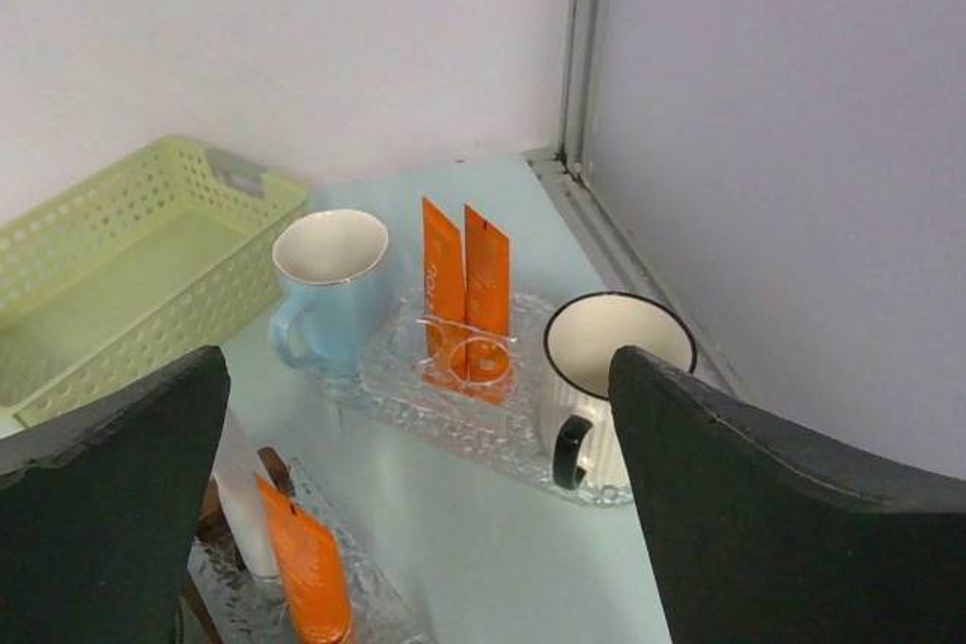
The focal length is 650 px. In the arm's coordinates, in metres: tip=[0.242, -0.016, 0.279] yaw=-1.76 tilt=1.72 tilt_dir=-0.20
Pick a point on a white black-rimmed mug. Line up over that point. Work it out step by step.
White black-rimmed mug: pixel (605, 321)
Where the gripper would land: below the image
Offset right in the image ≈ 0.100 m
Offset up in the image ≈ 0.194 m
Image right, in the arm's axes = (cos(yaw), sin(yaw)) = (cos(-1.76), sin(-1.76)) = (-0.188, -0.982)
Image up, in the arm's axes = (-sin(yaw), cos(yaw)) = (0.982, -0.188)
Move = offset right * image right + offset up * image up = 0.100 * (-0.188, -0.982) + 0.194 * (0.982, -0.188) = (0.172, -0.135) m
Goal = tip + move = (0.242, -0.016) + (0.172, -0.135) = (0.414, -0.151) m
Length of the move = sqrt(0.172^2 + (-0.135)^2) = 0.219 m
Lined up already (within 0.02 m)? 0.219 >= 0.02, so no
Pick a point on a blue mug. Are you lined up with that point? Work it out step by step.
Blue mug: pixel (330, 249)
Where the gripper would land: below the image
Offset right in the image ≈ -0.085 m
Offset up in the image ≈ 0.276 m
Image right, in the arm's axes = (cos(yaw), sin(yaw)) = (cos(-1.76), sin(-1.76)) = (-0.188, -0.982)
Image up, in the arm's axes = (-sin(yaw), cos(yaw)) = (0.982, -0.188)
Move = offset right * image right + offset up * image up = -0.085 * (-0.188, -0.982) + 0.276 * (0.982, -0.188) = (0.287, 0.032) m
Goal = tip + move = (0.242, -0.016) + (0.287, 0.032) = (0.529, 0.016) m
Length of the move = sqrt(0.287^2 + 0.032^2) = 0.289 m
Lined up (within 0.02 m)? 0.289 >= 0.02, so no
